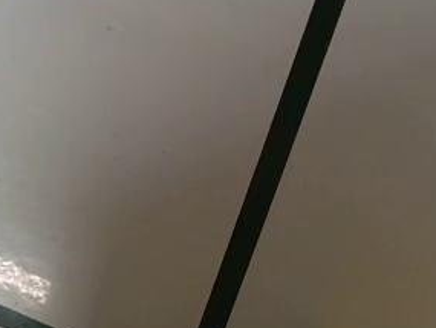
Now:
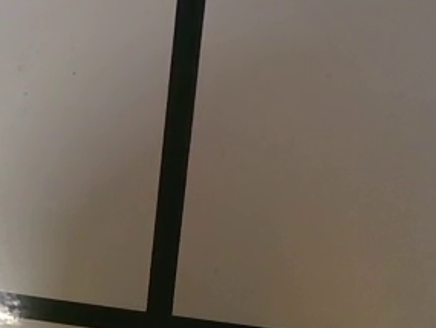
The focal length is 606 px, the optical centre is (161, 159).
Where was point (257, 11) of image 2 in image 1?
[349, 140]
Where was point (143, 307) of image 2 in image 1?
out of view
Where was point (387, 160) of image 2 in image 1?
out of view
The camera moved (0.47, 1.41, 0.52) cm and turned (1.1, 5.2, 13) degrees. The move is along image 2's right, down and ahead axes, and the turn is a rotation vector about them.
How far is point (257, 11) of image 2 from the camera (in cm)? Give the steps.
Match in image 1: (349, 140)
Lens distortion: small
With the camera's turn undone = (349, 140) rotated by (-1.1, -5.2, -13) degrees = (283, 117)
Disparity in y = 117 - 11 = 106 px
Pixels from centre = 117 - 159 = -42 px
Depth = (focal length * move down - pixels from centre * move ahead) / disparity = (606 * 1.41 - (-42) * 0.52) / 106 = (854.46 - (-21.84)) / 106 = 876.3 / 106 = 8.3 cm
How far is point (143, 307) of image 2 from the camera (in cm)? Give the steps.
Match in image 1: out of view, so can't triangulate
Depth by eye: about 9.2 cm
